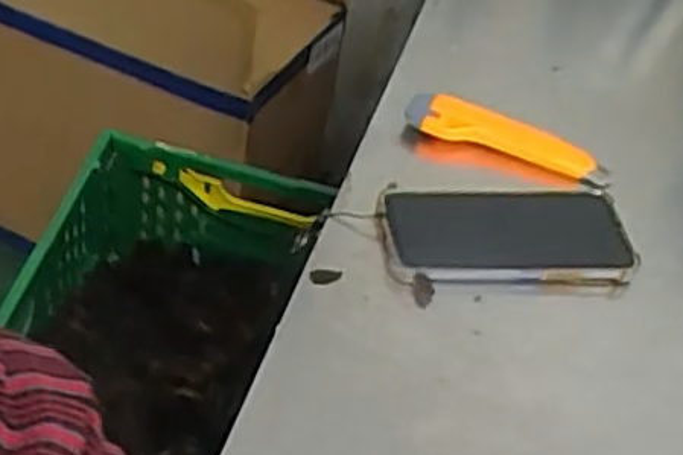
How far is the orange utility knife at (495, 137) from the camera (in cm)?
66.7
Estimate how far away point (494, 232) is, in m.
0.602
